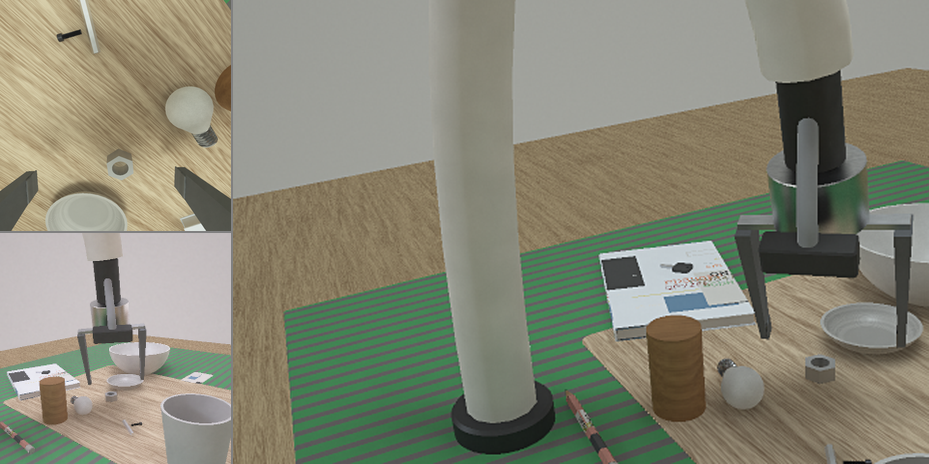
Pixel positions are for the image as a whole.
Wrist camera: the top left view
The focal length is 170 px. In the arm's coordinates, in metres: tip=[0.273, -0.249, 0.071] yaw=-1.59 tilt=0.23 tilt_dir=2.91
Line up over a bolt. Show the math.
Bolt: at (68, 35)
Where the gripper would land: (108, 144)
Error right in the image ≈ -0.032 m
Error up in the image ≈ 0.102 m
Image right, in the arm's axes = (cos(yaw), sin(yaw)) = (cos(-1.59), sin(-1.59)) = (-0.019, -1.000)
Image up, in the arm's axes = (-sin(yaw), cos(yaw)) = (1.000, -0.019)
Move = error right × image right + error up × image up = -0.032 × (-0.019, -1.000) + 0.102 × (1.000, -0.019) = (0.103, 0.030) m
New position = tip + move = (0.273, -0.249) + (0.103, 0.030) = (0.376, -0.219) m
Distance to move = √(0.103² + 0.030²) = 0.107 m
Lined up before moving (within 0.02 m)? 0.107 ≥ 0.02, so no
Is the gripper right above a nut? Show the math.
Nut: at (122, 170)
Where the gripper would land: (108, 144)
Error right in the image ≈ 0.015 m
Error up in the image ≈ -0.027 m
Image right, in the arm's axes = (cos(yaw), sin(yaw)) = (cos(-1.59), sin(-1.59)) = (-0.019, -1.000)
Image up, in the arm's axes = (-sin(yaw), cos(yaw)) = (1.000, -0.019)
Move = error right × image right + error up × image up = 0.015 × (-0.019, -1.000) + (-0.027) × (1.000, -0.019) = (-0.027, -0.014) m
New position = tip + move = (0.273, -0.249) + (-0.027, -0.014) = (0.246, -0.263) m
Distance to move = √((-0.027)² + (-0.014)²) = 0.030 m
Lined up (within 0.02 m)? 0.030 ≥ 0.02, so no
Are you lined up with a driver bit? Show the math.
Driver bit: at (89, 26)
Where the gripper would land: (108, 144)
Error right in the image ≈ -0.014 m
Error up in the image ≈ 0.109 m
Image right, in the arm's axes = (cos(yaw), sin(yaw)) = (cos(-1.59), sin(-1.59)) = (-0.019, -1.000)
Image up, in the arm's axes = (-sin(yaw), cos(yaw)) = (1.000, -0.019)
Move = error right × image right + error up × image up = -0.014 × (-0.019, -1.000) + 0.109 × (1.000, -0.019) = (0.109, 0.012) m
New position = tip + move = (0.273, -0.249) + (0.109, 0.012) = (0.382, -0.237) m
Distance to move = √(0.109² + 0.012²) = 0.110 m
Lined up (within 0.02 m)? 0.110 ≥ 0.02, so no
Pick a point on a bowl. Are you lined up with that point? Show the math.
Bowl: at (85, 214)
Where the gripper would land: (108, 144)
Error right in the image ≈ -0.028 m
Error up in the image ≈ -0.094 m
Image right, in the arm's axes = (cos(yaw), sin(yaw)) = (cos(-1.59), sin(-1.59)) = (-0.019, -1.000)
Image up, in the arm's axes = (-sin(yaw), cos(yaw)) = (1.000, -0.019)
Move = error right × image right + error up × image up = -0.028 × (-0.019, -1.000) + (-0.094) × (1.000, -0.019) = (-0.093, 0.030) m
New position = tip + move = (0.273, -0.249) + (-0.093, 0.030) = (0.180, -0.219) m
Distance to move = √((-0.093)² + 0.030²) = 0.098 m
Lined up (within 0.02 m)? 0.098 ≥ 0.02, so no
